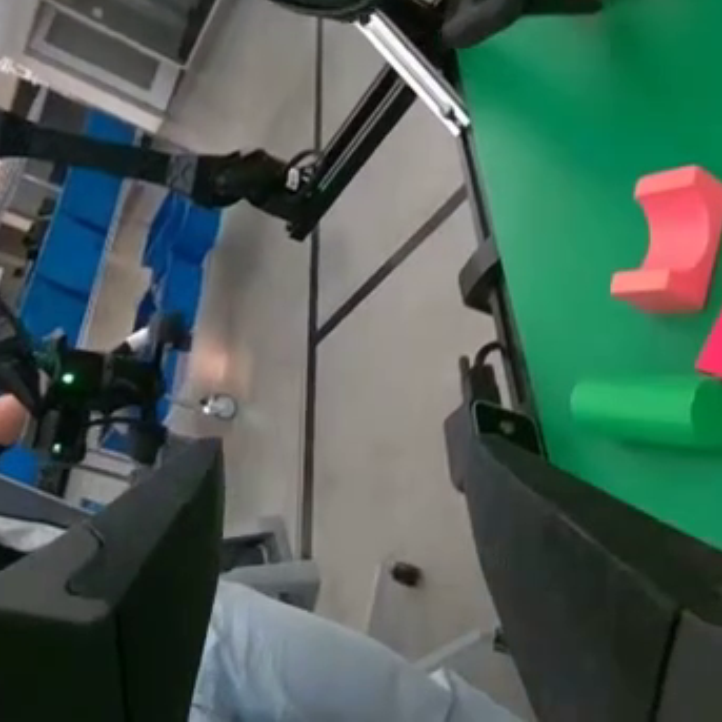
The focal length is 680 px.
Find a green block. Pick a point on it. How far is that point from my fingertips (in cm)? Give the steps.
Where the fingertips would meet: at (342, 463), depth ≈ 10.9 cm
Green block: at (649, 409), depth ≈ 28.3 cm
Forward = object depth − fingertip depth = 28.3 − 10.9 = 17.4 cm
Right of the fingertips ≈ 14.6 cm
Down from the fingertips ≈ 0.7 cm
Straight-line distance = √(forward² + right² + down²) = √(17.4² + 14.6² + 0.7²) = 22.7 cm
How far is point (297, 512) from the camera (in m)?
2.228
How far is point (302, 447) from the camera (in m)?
2.374
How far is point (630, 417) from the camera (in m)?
0.291
